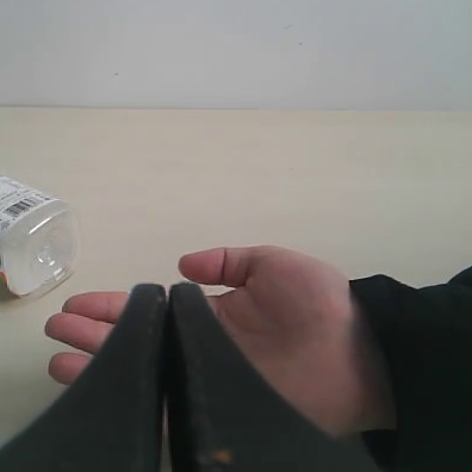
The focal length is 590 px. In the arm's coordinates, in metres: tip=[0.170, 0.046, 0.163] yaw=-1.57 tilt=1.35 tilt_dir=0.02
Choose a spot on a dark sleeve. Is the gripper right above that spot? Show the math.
Dark sleeve: at (463, 353)
Where the gripper would land: below the picture
Error right in the picture ≈ 0.104 m
Error up in the picture ≈ 0.060 m
Picture right, in the arm's axes = (cos(yaw), sin(yaw)) = (cos(-1.57), sin(-1.57)) = (0.001, -1.000)
Picture up, in the arm's axes = (-sin(yaw), cos(yaw)) = (1.000, 0.001)
Move = error right · picture right + error up · picture up = 0.104 · (0.001, -1.000) + 0.060 · (1.000, 0.001) = (0.060, -0.104) m
Target = tip + move = (0.170, 0.046) + (0.060, -0.104) = (0.230, -0.058) m
Length of the move = √(0.060² + (-0.104)²) = 0.120 m
Lined up (within 0.02 m)? 0.120 ≥ 0.02, so no
